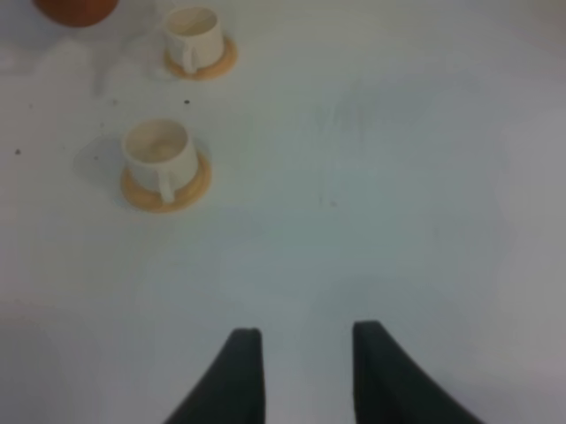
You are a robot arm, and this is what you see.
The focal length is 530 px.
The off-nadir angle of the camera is 38 deg.
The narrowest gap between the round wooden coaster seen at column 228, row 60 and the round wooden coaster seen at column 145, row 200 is 12.0 cm.
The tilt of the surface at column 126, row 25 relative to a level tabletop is 0 deg.
